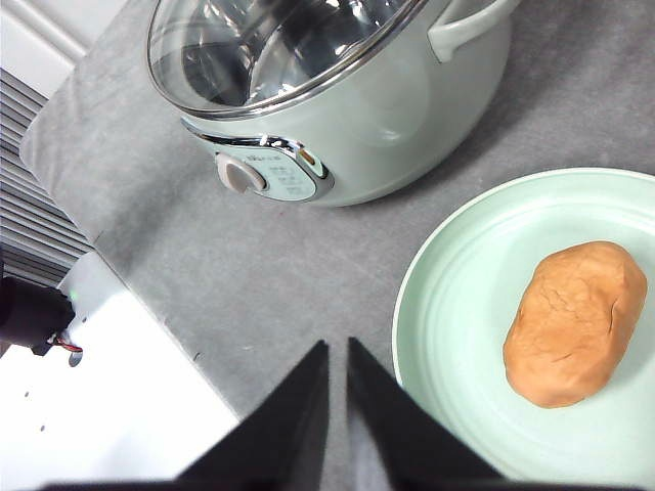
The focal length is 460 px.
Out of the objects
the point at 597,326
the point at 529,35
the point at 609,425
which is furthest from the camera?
the point at 529,35

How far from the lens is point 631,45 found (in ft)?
1.06

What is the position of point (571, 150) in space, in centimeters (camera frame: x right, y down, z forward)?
(15.9, -6.3, 31.5)

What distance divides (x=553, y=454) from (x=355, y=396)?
203 millimetres

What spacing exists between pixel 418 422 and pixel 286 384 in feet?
0.10

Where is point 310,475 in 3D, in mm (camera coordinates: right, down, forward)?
(-5, 43, 87)

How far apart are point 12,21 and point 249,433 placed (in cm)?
118.7

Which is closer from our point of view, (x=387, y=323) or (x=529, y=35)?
(x=387, y=323)

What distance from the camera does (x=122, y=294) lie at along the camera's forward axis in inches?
18.17

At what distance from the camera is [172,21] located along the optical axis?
365 mm

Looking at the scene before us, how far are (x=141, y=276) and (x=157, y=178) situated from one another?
0.12 metres

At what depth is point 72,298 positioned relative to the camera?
0.49 m

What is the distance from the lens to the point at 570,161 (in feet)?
1.03

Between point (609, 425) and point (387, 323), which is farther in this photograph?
point (387, 323)

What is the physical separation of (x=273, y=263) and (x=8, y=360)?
0.34 meters

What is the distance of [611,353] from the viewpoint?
0.21 meters

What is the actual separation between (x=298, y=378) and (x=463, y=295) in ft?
0.73

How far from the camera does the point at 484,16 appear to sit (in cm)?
23.6

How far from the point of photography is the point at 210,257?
43.0 centimetres

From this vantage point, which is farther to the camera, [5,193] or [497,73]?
[5,193]

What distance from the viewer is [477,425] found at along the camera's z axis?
0.881 feet

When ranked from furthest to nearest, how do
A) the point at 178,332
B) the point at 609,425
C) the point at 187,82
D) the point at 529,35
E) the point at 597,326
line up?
the point at 178,332 > the point at 529,35 > the point at 187,82 > the point at 609,425 > the point at 597,326

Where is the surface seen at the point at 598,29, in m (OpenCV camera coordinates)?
(0.193, -0.158, 0.341)
